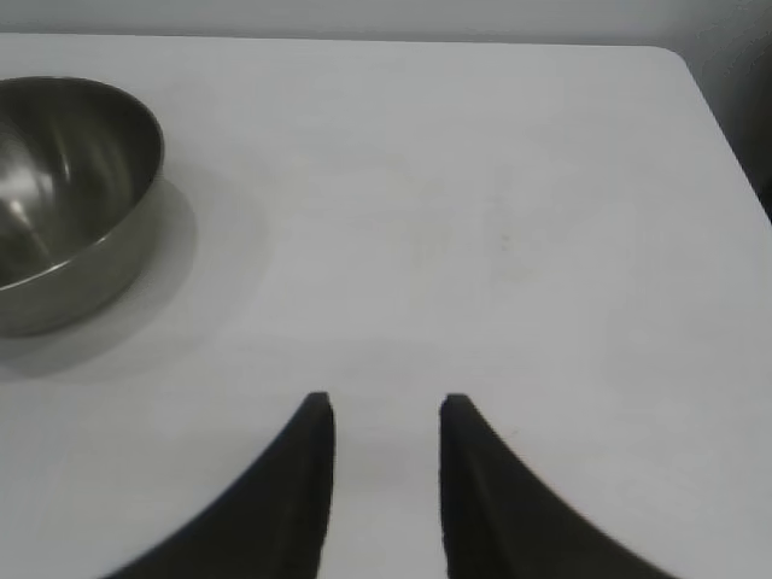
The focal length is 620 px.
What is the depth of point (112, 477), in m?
0.32
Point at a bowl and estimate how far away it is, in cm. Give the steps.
Position in the image: (81, 144)
Opposite edges: (82, 79), (82, 316)
Span in the image = 316 − 79 = 237 px
Real span ≈ 15.5 cm
Distance = focal length × real span ÷ span in the image = 620 × 15.5 ÷ 237 = 40.5 cm
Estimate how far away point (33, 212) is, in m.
0.43
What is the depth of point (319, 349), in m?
0.37
